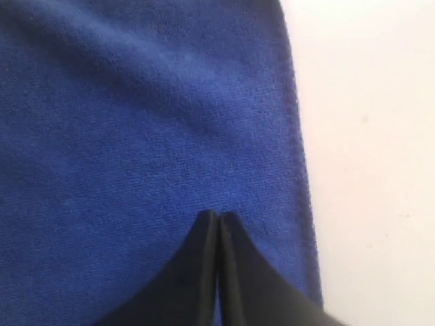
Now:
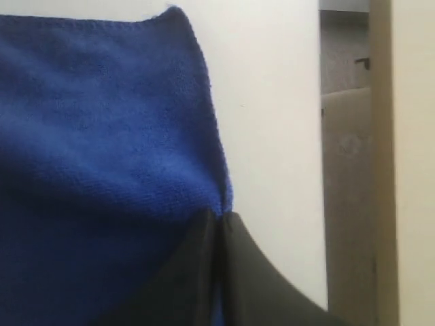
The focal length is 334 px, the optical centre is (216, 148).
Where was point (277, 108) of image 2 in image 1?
out of view
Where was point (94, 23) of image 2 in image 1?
out of view
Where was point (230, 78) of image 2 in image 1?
out of view
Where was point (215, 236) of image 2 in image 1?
on the gripper
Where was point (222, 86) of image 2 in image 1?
out of view
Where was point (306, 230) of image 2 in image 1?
out of view
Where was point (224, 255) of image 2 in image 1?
on the gripper
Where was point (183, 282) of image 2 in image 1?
on the gripper
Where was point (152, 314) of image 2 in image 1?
on the gripper
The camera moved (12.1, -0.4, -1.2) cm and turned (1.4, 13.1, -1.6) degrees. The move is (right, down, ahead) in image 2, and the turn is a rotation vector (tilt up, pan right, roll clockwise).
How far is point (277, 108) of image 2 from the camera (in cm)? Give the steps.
Match in image 1: out of view, so can't triangulate
Estimated depth: about 21.6 cm
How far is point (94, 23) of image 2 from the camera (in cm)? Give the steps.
Match in image 1: out of view, so can't triangulate
Estimated depth: about 17.3 cm
